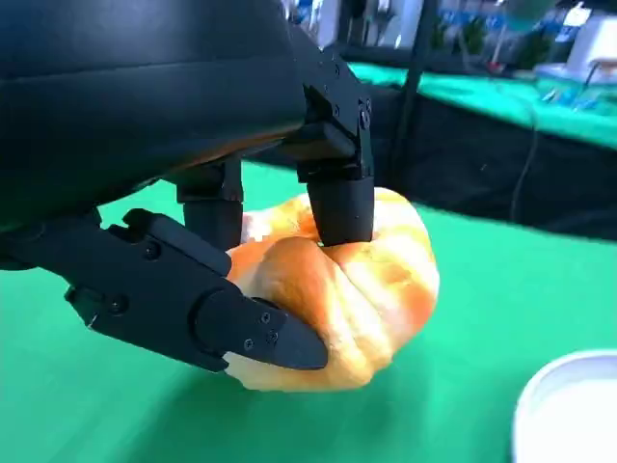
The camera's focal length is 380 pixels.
The range from the camera to the spot at (571, 343) is 10 inches.
Of the spot at (529, 366) and the spot at (500, 289), nearest the camera position is the spot at (529, 366).
The spot at (249, 418) appears at a camera distance of 7 inches.
Straight-line distance, the spot at (253, 206) to the spot at (533, 309): 11 inches.
The spot at (571, 343) and the spot at (529, 366) are 2 inches apart.
